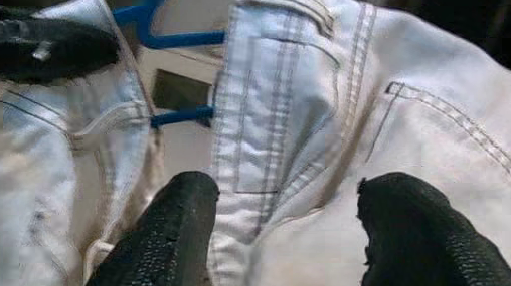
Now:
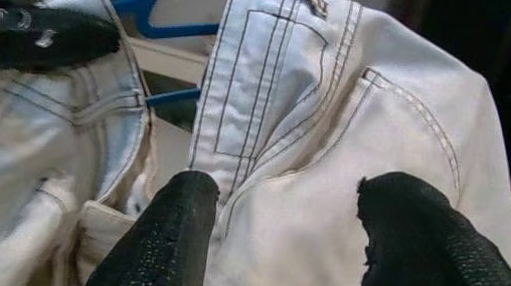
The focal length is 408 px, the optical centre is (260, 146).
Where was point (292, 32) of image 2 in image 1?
[300, 56]
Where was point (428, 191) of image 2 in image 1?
on the gripper
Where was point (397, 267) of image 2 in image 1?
on the gripper
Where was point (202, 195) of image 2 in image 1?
on the gripper
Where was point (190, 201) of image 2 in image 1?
on the gripper
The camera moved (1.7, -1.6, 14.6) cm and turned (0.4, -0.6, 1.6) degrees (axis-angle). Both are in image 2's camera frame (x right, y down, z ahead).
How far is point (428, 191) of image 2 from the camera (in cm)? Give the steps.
Same point in image 1: it moves with the camera, so can't triangulate
Depth ≈ 8.5 cm
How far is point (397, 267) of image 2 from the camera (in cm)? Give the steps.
Same point in image 1: it moves with the camera, so can't triangulate
Depth ≈ 8.3 cm
